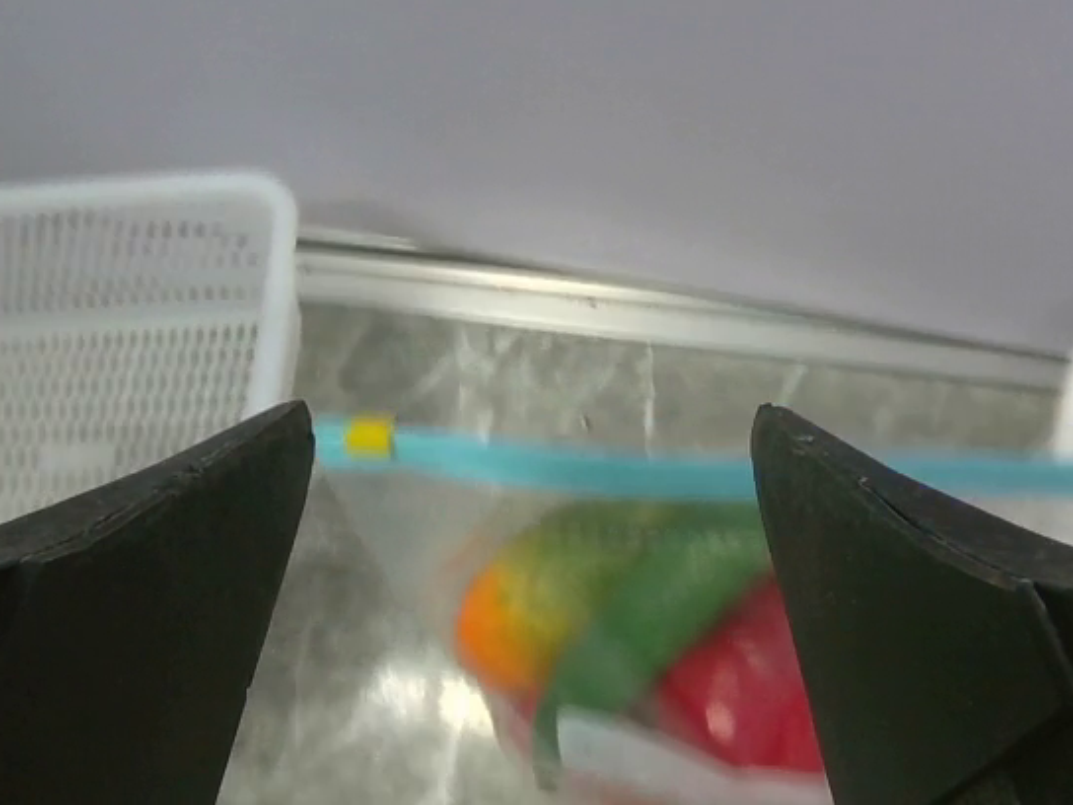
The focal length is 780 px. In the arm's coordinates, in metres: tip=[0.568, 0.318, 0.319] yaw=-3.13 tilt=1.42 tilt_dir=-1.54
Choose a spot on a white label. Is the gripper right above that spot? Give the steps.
White label: at (608, 750)
Where the gripper would land: (594, 589)
Error right in the picture ≈ 0.002 m
Error up in the picture ≈ -0.050 m
Picture right, in the arm's axes = (cos(yaw), sin(yaw)) = (cos(-3.13), sin(-3.13)) = (-1.000, -0.012)
Picture up, in the arm's axes = (-sin(yaw), cos(yaw)) = (0.012, -1.000)
Move = error right × picture right + error up × picture up = 0.002 × (-1.000, -0.012) + (-0.050) × (0.012, -1.000) = (-0.003, 0.050) m
New position = tip + move = (0.568, 0.318) + (-0.003, 0.050) = (0.565, 0.368) m
Length of the move = √((-0.003)² + 0.050²) = 0.050 m
Lined up (within 0.02 m)? 0.050 ≥ 0.02, so no
